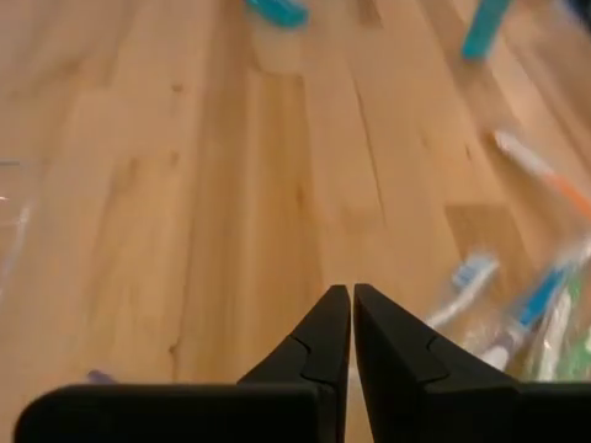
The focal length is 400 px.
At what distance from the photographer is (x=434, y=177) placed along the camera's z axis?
0.283 metres

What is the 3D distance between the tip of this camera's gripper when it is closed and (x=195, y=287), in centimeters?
13.6

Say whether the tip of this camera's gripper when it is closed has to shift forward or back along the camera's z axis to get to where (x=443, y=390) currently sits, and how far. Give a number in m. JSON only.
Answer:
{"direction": "back", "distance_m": 0.056}

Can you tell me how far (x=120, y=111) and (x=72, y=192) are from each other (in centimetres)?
8.0

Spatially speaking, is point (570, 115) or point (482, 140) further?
point (570, 115)

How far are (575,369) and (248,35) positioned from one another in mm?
363

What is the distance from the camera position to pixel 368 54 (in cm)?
37.1

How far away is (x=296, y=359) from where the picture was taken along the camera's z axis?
64mm

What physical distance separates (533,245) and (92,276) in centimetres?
26.9

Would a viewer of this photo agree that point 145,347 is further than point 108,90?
No

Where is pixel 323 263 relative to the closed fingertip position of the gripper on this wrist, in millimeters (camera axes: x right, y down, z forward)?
(0, 5, 128)

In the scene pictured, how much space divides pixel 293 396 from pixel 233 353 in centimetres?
17.9

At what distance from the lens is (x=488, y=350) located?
0.207m

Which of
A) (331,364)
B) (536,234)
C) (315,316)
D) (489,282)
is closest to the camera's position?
(331,364)

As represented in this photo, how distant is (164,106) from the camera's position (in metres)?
0.311

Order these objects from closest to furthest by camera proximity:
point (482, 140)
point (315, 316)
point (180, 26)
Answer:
point (315, 316) → point (482, 140) → point (180, 26)

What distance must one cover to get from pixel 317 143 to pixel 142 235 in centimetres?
13.8

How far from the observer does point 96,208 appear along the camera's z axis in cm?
25.1

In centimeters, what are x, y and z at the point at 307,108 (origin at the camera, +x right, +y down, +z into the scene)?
(1.0, -9.0, 31.9)

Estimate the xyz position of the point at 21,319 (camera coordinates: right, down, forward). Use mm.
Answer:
(-139, 50, 208)

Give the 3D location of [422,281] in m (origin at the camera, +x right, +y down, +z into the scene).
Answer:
(0.076, 0.035, 0.232)

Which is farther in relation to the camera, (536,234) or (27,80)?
(27,80)

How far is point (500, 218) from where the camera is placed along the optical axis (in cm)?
26.4

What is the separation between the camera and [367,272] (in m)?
0.235

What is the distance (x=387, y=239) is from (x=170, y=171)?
150mm

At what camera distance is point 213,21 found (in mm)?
387

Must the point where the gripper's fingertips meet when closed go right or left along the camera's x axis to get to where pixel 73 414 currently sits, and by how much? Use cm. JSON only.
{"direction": "left", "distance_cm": 3.6}
